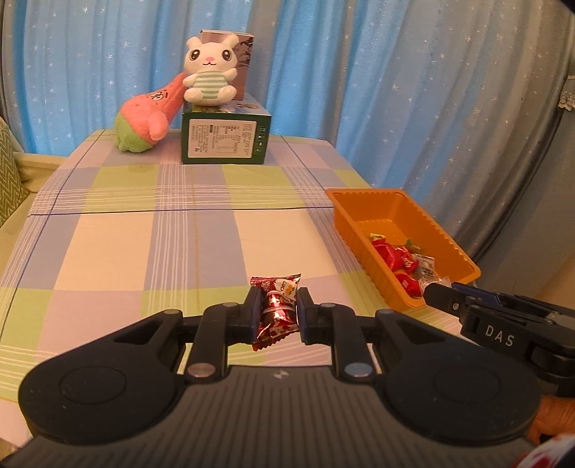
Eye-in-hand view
Which is farther out, the orange tray seen at x=381, y=205 or the table seen at x=108, y=234?
[1] the table [2] the orange tray
Answer: 2
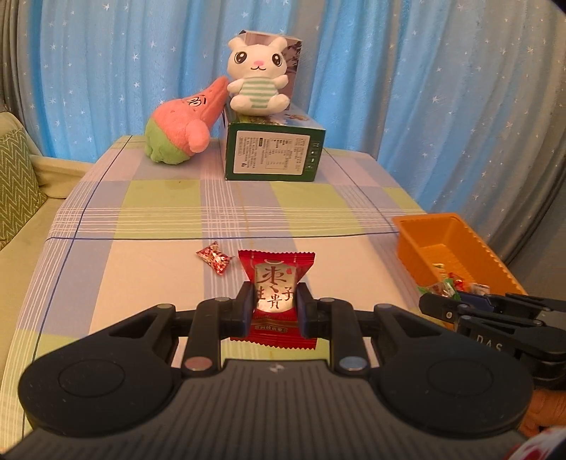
Which is farther out, the spot at x=99, y=387 or the orange tray seen at x=449, y=243?
[1] the orange tray seen at x=449, y=243 [2] the spot at x=99, y=387
Answer: 1
